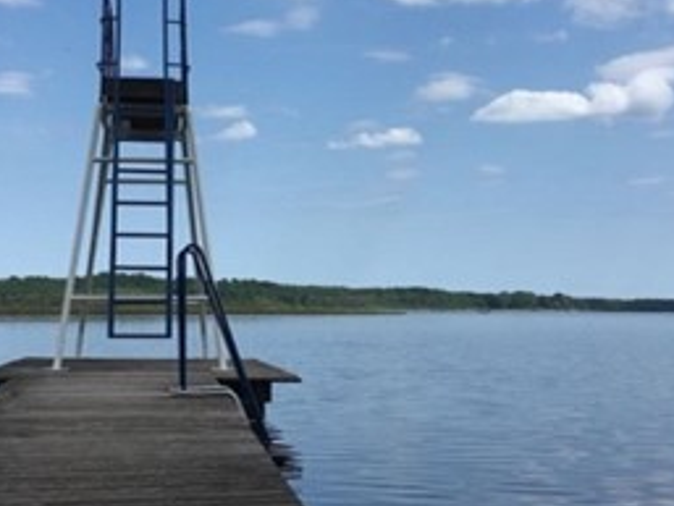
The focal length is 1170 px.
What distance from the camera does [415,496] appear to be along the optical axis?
12.9 metres

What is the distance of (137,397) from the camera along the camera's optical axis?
1276cm

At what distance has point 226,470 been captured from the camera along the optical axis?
8013mm

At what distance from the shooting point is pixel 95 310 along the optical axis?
18.4 meters

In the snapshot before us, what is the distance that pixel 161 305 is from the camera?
15.9 meters

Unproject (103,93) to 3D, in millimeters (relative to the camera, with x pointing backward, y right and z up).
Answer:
(-15476, -3120, 2136)

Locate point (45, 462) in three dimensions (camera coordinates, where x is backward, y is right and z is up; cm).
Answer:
(-848, -212, -152)

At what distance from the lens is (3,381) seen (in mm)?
15278

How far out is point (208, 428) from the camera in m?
10.2

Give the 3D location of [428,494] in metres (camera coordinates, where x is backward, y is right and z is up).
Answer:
(-13.07, 1.01, -2.66)

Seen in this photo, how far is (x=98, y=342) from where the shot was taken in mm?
65414

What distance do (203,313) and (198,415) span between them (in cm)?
587

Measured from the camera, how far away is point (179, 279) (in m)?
12.5
